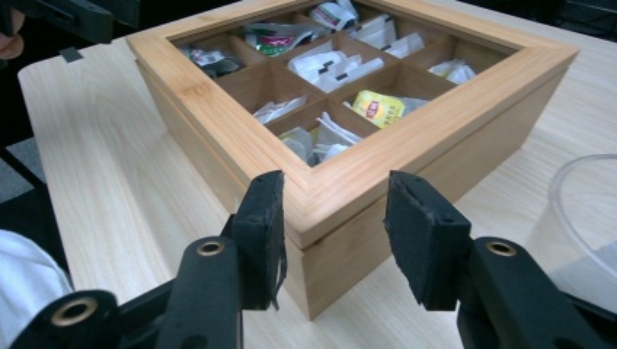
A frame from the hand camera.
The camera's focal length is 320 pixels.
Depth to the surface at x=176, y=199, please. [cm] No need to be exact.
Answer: 25 centimeters
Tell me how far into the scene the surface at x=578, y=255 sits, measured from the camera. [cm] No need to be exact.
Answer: 10 centimeters
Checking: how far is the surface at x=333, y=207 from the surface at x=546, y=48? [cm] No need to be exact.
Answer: 20 centimeters
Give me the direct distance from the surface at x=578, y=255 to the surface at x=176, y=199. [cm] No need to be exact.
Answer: 24 centimeters
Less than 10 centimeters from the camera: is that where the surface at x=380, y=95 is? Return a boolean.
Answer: false
